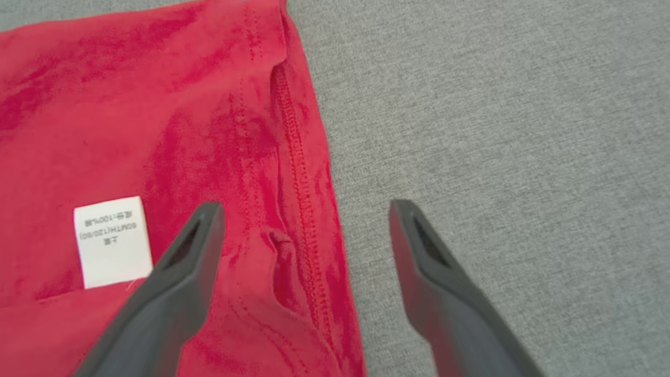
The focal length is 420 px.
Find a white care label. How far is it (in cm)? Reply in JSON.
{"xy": [108, 221], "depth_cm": 16.0}
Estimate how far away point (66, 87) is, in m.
0.203
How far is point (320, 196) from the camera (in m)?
0.172
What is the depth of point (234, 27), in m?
0.205
